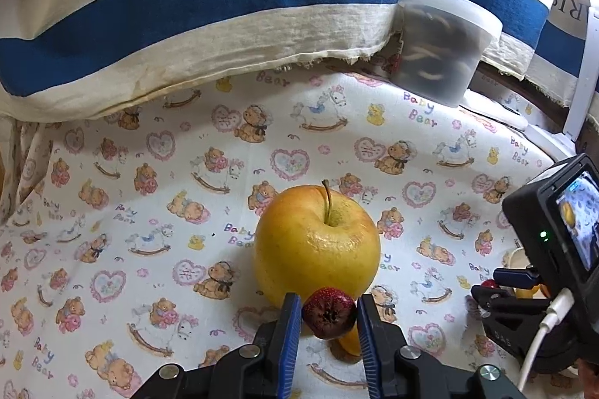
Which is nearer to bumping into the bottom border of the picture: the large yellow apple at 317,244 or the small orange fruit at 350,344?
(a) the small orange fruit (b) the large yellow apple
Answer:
a
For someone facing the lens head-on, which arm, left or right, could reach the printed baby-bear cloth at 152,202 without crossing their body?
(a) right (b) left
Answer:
a
